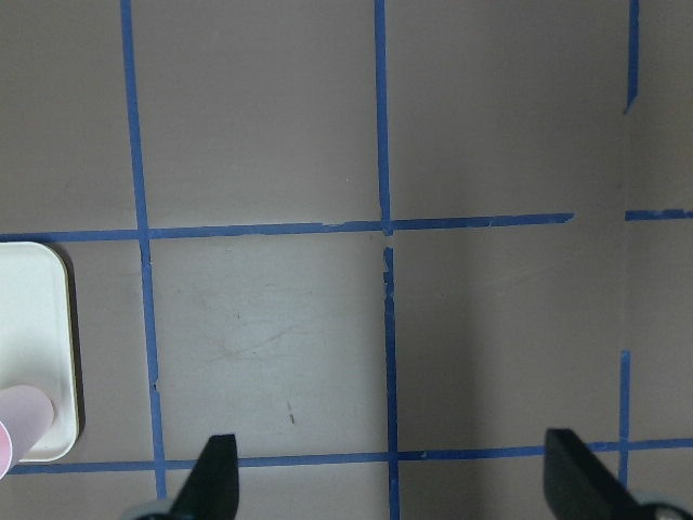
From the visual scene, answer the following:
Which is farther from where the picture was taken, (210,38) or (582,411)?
(582,411)

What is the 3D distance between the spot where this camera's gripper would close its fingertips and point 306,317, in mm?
351

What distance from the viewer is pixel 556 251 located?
1.650 ft

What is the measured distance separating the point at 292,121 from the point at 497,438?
0.383 metres

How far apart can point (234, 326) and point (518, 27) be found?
402mm

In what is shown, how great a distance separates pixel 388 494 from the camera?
20.76 inches

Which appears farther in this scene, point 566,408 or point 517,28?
point 566,408

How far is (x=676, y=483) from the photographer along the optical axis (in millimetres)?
530

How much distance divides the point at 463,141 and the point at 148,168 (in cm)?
30.9

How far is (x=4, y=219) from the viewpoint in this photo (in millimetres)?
493

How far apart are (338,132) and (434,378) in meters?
0.266

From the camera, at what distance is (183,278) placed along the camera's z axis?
502mm

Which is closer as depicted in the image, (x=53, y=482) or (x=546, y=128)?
(x=546, y=128)

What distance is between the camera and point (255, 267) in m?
0.501

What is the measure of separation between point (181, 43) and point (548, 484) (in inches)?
18.98

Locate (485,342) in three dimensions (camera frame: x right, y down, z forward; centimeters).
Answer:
(13.9, 8.2, 51.2)

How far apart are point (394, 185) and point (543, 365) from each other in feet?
0.783

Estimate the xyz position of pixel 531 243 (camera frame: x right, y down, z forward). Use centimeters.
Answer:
(18.1, -1.9, 50.2)

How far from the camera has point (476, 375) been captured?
1.691ft

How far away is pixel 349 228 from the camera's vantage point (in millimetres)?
498

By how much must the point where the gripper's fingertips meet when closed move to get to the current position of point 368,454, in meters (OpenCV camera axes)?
(0.007, 0.143, 0.362)

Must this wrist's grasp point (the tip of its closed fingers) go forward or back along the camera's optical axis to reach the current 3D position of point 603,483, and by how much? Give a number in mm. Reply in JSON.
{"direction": "back", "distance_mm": 45}

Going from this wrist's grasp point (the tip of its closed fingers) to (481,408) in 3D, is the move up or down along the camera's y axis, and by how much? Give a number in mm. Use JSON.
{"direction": "down", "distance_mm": 94}

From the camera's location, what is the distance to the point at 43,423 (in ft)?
1.613

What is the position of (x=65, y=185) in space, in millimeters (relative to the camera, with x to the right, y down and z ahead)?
(-278, -75, 491)
